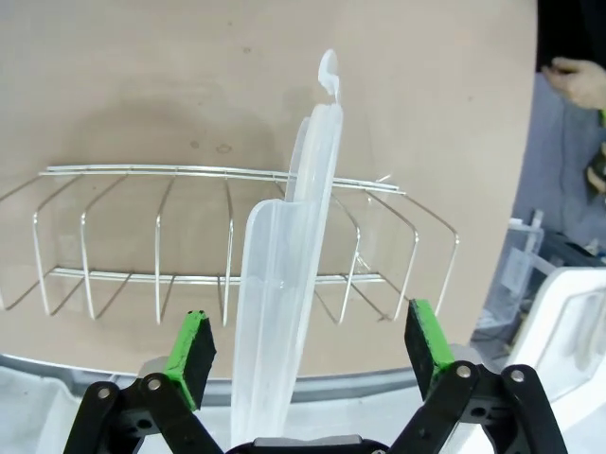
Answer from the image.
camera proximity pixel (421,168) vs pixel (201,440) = pixel (201,440)
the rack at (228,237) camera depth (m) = 0.278
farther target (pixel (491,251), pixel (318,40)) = pixel (491,251)
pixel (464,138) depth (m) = 0.301
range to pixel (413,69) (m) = 0.268
